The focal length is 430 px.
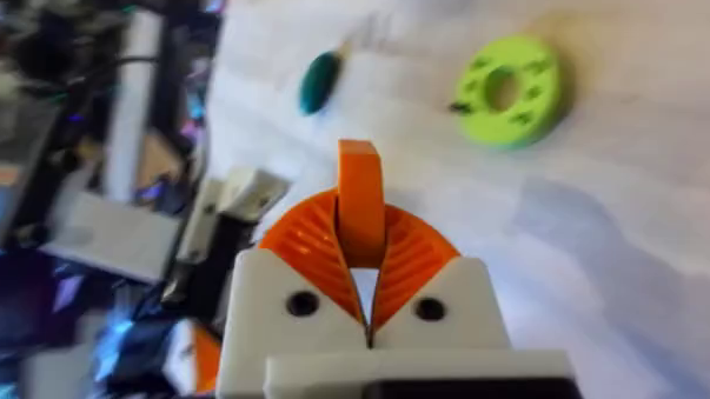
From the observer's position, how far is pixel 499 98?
348 millimetres

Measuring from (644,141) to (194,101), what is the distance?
3.394ft

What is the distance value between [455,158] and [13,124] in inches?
170.38

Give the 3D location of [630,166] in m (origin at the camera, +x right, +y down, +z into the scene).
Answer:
(0.174, -0.021, 0.269)

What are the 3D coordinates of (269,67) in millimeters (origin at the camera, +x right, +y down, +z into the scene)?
(-144, -221, 719)

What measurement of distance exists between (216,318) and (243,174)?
12.7 cm

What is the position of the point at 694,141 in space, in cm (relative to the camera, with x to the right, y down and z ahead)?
(19.5, -3.3, 24.4)

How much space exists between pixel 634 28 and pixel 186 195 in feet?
2.952

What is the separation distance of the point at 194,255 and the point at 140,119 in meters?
2.031

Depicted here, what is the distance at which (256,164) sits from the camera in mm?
728

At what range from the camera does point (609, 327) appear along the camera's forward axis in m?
0.271

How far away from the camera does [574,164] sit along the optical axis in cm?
29.8

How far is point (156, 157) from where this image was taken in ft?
5.766

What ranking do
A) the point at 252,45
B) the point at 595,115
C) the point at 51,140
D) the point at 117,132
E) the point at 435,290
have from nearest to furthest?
the point at 435,290, the point at 595,115, the point at 51,140, the point at 252,45, the point at 117,132

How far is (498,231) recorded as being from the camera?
34.1cm

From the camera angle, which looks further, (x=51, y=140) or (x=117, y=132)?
(x=117, y=132)

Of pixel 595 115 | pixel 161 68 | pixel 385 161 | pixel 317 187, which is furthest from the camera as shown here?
pixel 161 68

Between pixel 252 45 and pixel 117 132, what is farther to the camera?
pixel 117 132

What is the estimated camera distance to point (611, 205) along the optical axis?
27.6 centimetres

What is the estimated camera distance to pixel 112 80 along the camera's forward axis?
2.840m

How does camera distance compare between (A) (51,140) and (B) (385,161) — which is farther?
(B) (385,161)

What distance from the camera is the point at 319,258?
0.547 feet
